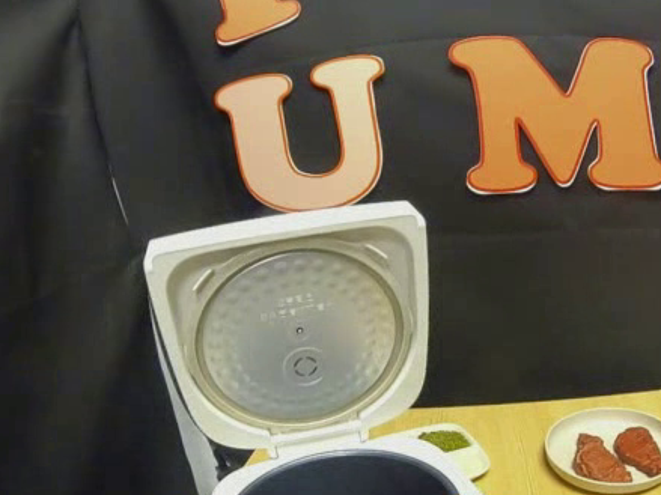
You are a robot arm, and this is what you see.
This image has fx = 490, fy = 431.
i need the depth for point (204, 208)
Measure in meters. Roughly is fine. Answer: The depth of point (204, 208) is 0.99 m.
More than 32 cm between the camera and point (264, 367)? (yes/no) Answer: yes
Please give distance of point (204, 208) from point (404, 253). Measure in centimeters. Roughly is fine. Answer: The direct distance between point (204, 208) and point (404, 253) works out to 67 cm.
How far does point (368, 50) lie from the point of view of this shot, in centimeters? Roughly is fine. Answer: The estimated depth of point (368, 50) from the camera is 80 cm.
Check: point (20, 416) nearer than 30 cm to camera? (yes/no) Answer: no
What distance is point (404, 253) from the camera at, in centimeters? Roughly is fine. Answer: From the lens, point (404, 253) is about 41 cm away.
